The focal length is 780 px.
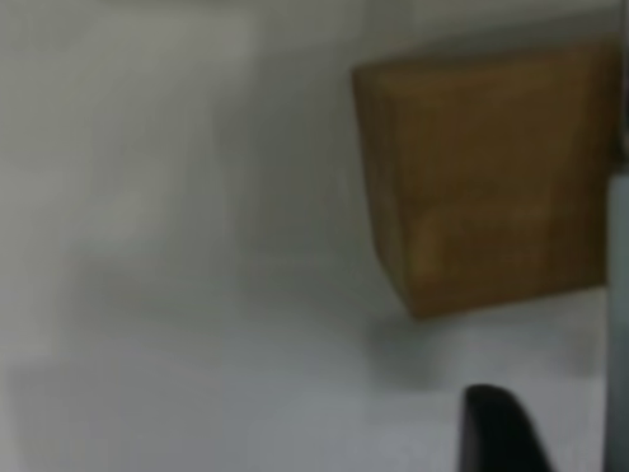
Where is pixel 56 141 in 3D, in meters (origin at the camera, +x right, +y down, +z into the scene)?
(-0.045, -0.016, 0.138)

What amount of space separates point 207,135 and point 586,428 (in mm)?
100

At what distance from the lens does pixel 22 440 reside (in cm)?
15.4

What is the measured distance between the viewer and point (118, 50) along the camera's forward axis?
5.16 inches

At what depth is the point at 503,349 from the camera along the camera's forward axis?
0.15 meters

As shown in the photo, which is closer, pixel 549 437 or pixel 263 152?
pixel 263 152

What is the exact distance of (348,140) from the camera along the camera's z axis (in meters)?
0.14

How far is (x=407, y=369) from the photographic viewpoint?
15.6 centimetres

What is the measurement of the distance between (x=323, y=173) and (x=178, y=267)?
3.2 centimetres

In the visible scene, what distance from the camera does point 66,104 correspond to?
0.447 feet

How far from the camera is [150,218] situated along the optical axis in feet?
0.47

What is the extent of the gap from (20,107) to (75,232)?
0.02m

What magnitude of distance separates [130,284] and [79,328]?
0.044 ft

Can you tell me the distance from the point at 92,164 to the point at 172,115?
1.8 centimetres

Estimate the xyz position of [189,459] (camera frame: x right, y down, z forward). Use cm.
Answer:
(-2.6, 4.6, 15.9)

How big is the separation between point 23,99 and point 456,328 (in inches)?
3.58

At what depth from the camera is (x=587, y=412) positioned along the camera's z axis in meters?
0.16

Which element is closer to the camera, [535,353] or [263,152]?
[263,152]

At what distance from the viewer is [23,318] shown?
0.14 meters

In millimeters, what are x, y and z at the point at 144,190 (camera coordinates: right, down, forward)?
(-31, -8, 142)
